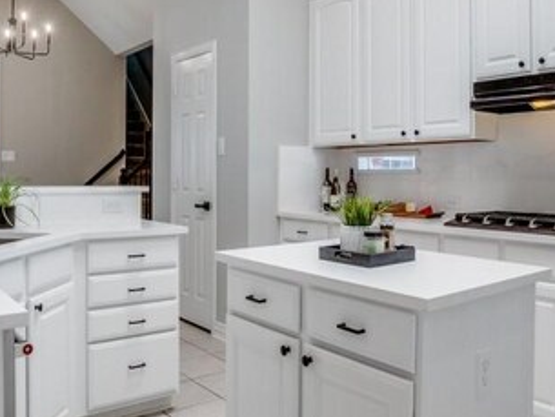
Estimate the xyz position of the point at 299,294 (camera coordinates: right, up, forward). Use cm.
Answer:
(6, -25, 172)

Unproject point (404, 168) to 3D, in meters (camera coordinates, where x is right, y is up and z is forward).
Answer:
(0.88, 0.28, 3.94)

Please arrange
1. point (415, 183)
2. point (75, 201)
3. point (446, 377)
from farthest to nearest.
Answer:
1. point (415, 183)
2. point (75, 201)
3. point (446, 377)

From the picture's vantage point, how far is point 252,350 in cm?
190

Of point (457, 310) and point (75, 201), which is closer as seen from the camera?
point (457, 310)

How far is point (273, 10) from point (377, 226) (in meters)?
2.65

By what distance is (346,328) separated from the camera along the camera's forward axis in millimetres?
1544

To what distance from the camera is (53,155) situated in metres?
7.25

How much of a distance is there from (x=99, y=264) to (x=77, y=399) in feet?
1.93

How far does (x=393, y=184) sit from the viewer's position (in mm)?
4036

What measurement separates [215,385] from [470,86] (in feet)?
7.28

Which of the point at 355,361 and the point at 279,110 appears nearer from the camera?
the point at 355,361

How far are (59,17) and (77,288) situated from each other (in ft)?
18.9

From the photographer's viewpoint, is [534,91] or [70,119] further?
[70,119]

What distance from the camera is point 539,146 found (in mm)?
3173

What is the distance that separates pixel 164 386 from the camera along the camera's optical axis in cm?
286

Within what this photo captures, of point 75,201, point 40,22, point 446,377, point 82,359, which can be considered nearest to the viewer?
point 446,377

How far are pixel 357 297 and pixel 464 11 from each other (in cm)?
228

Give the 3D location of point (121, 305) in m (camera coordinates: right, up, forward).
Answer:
(-0.73, -0.45, 2.71)

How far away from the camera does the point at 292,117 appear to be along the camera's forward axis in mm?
4162

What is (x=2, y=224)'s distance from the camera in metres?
2.72

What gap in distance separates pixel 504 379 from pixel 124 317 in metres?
1.73

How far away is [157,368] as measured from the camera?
2833 millimetres
